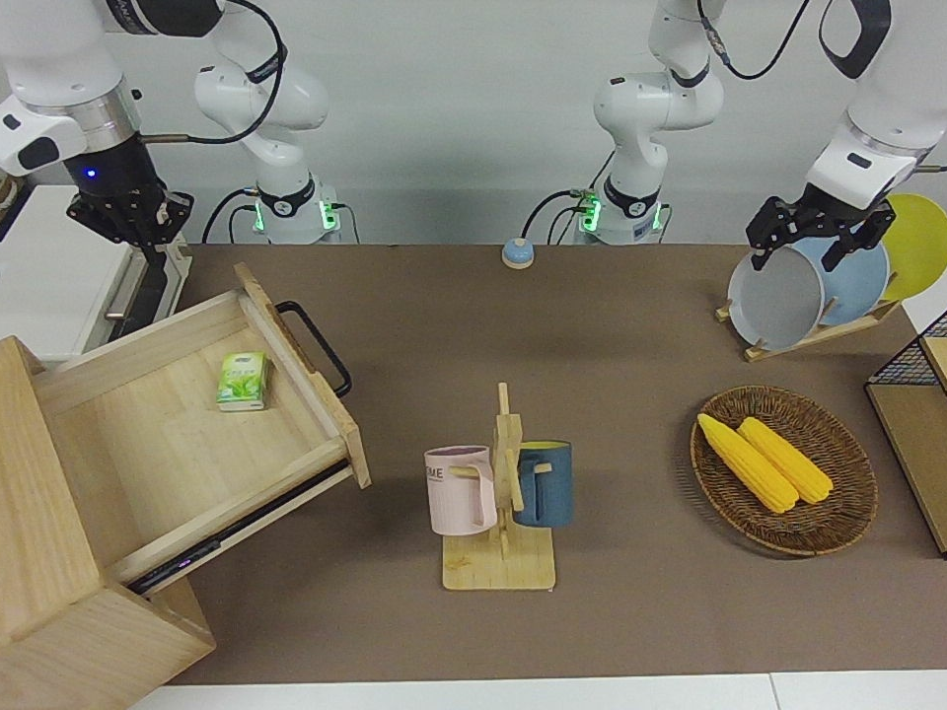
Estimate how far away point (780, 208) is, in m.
0.68
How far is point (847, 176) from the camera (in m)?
0.58
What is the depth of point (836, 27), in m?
0.59
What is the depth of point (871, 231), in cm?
71.0
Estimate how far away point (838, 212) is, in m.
0.65
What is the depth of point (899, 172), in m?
0.58
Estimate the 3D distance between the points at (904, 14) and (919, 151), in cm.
12.3
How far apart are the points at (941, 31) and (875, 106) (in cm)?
7.8
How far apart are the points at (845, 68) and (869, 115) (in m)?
0.06
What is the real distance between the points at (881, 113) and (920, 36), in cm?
6.9
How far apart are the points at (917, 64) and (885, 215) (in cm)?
21.1
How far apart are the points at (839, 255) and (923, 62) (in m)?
0.27
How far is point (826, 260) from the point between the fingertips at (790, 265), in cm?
4.4
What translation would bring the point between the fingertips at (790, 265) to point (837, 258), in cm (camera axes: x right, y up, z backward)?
4.5, 0.5, 2.4
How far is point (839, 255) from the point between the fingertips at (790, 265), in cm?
5.4
